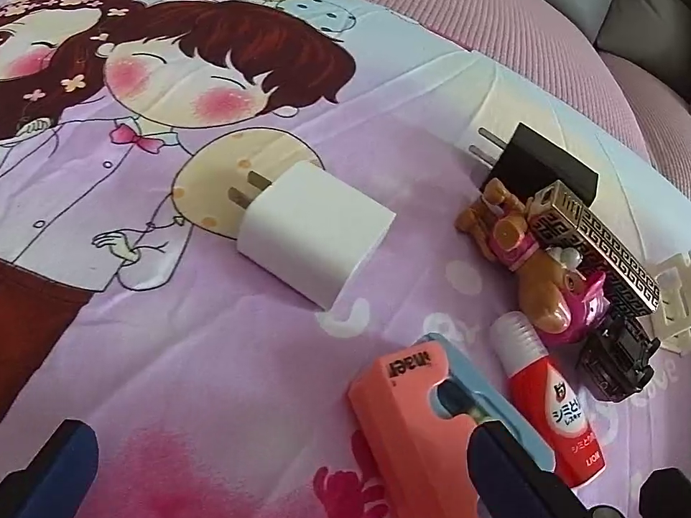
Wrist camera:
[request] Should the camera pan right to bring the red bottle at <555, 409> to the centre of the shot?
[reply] Yes.
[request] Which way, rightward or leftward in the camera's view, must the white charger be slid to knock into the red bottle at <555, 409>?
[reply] Rightward.
